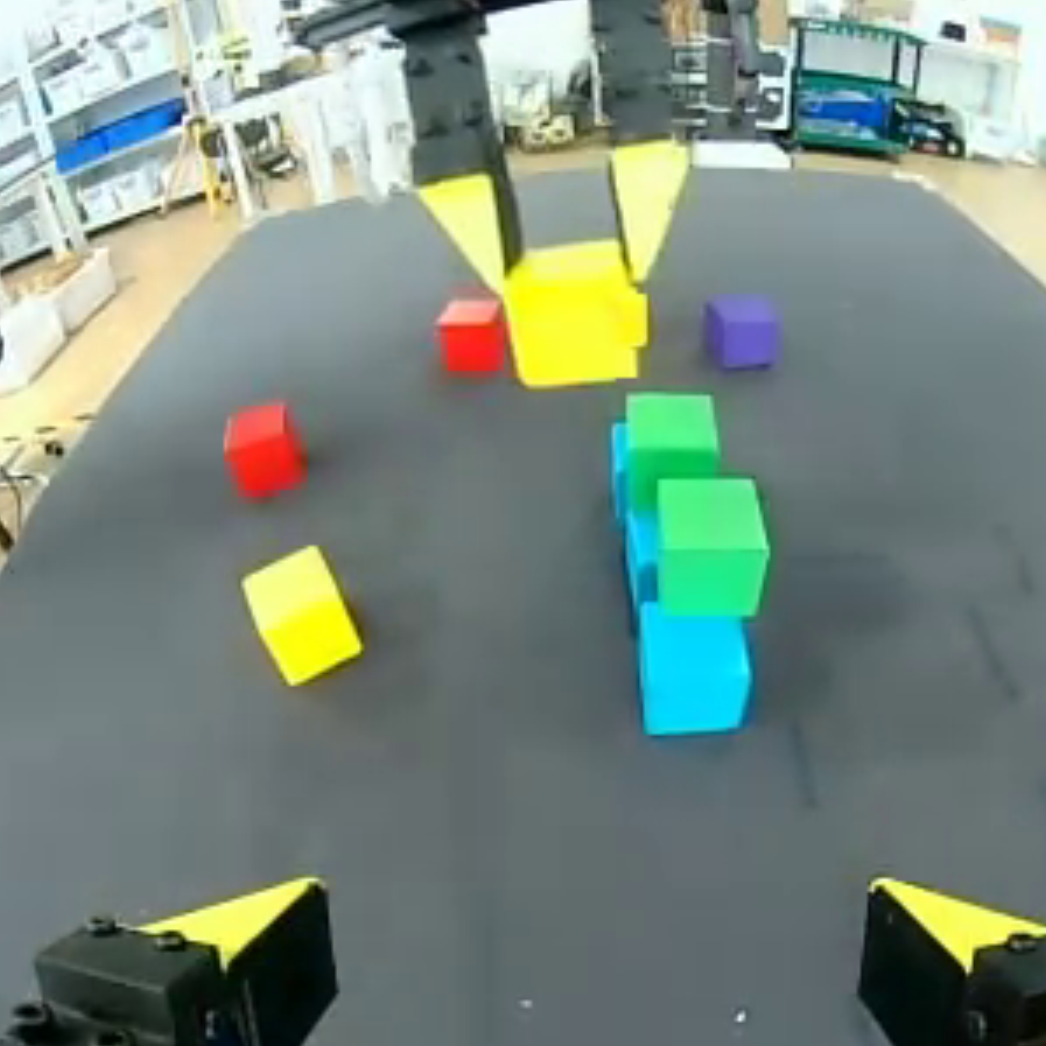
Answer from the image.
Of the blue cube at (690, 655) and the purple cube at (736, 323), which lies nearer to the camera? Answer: blue cube
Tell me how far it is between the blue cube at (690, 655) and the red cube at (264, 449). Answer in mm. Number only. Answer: 217
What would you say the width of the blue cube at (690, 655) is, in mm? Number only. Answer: 30
